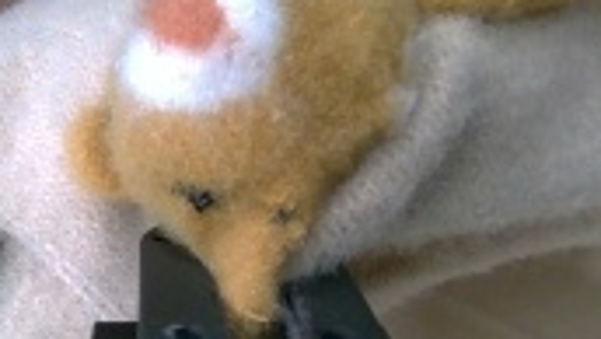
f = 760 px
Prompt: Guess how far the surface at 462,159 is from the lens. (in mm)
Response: About 99 mm.

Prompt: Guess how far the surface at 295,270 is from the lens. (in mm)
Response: About 91 mm.

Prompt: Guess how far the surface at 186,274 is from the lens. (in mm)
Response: About 86 mm.

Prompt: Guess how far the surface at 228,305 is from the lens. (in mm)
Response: About 85 mm.

